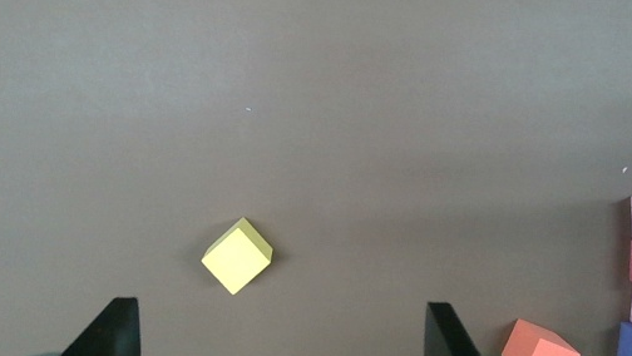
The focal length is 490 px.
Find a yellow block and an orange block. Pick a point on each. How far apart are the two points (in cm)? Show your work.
Yellow block: at (238, 256), depth ≈ 60.2 cm
Orange block: at (533, 347), depth ≈ 62.7 cm
Difference across the image ≈ 39.9 cm
Depth difference = 62.7 - 60.2 = 2.5 cm
Total distance = √(difference across the image² + depth difference²) = √(39.9² + 2.5²) = 40.0 cm
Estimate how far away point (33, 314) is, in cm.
66.0
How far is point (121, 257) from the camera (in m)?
0.657
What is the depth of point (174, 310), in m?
0.666
